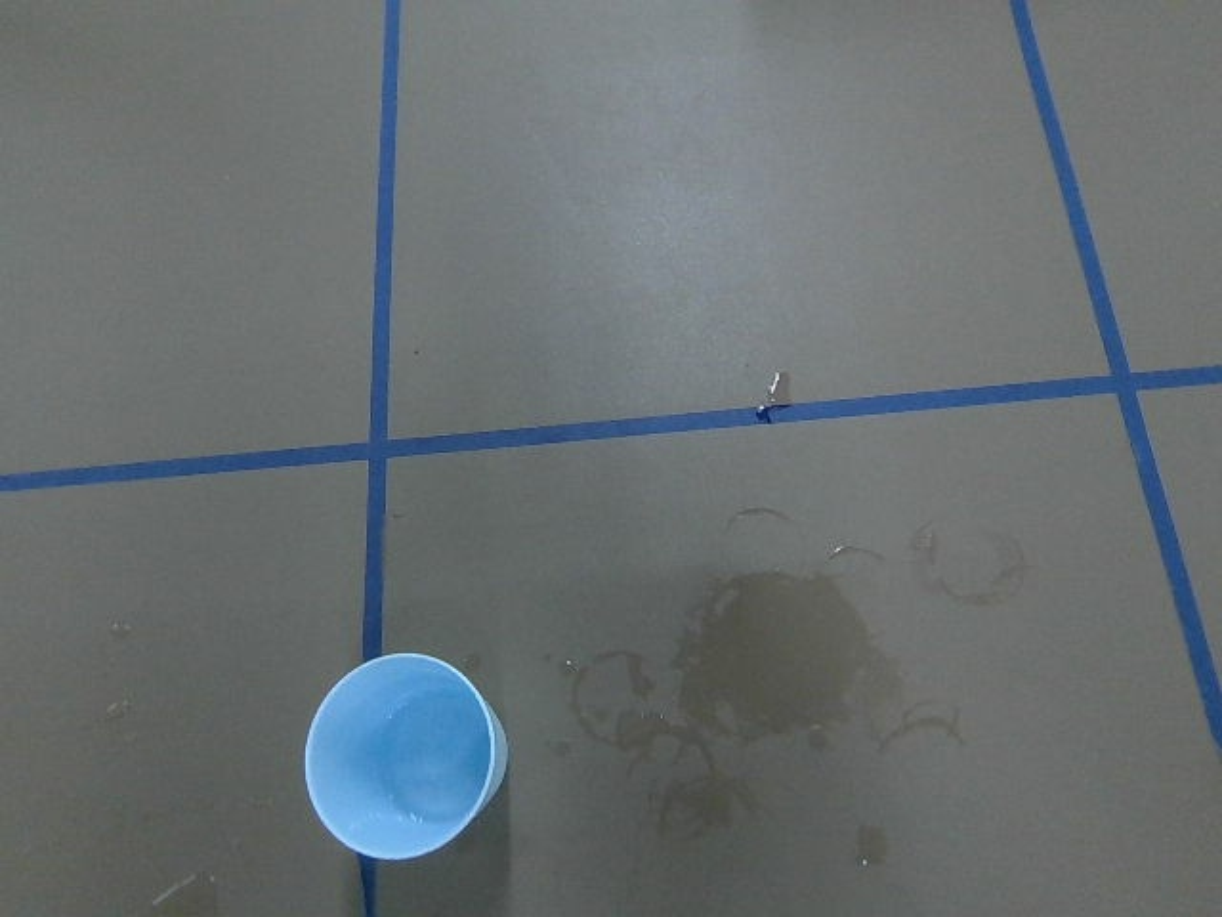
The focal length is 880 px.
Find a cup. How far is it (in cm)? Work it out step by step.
Pixel: (405, 744)
Endpoints: (328, 829), (472, 684)
Size in the image = √((472 − 328)² + (829 − 684)²) = 204 px
Real size ≈ 9.1 cm
Distance from the camera = focal length × real size ÷ size in the image = 880 × 9.1 ÷ 204 = 39.3 cm
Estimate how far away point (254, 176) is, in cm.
54.7
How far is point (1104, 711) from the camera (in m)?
0.413
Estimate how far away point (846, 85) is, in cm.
53.8
